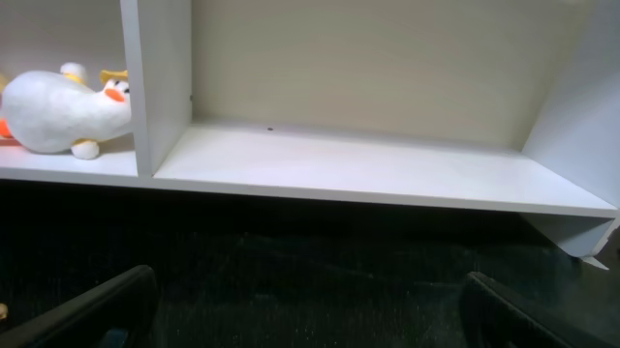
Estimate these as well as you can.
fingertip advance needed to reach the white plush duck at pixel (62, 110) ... 208 mm
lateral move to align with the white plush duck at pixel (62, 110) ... 231 mm to the left
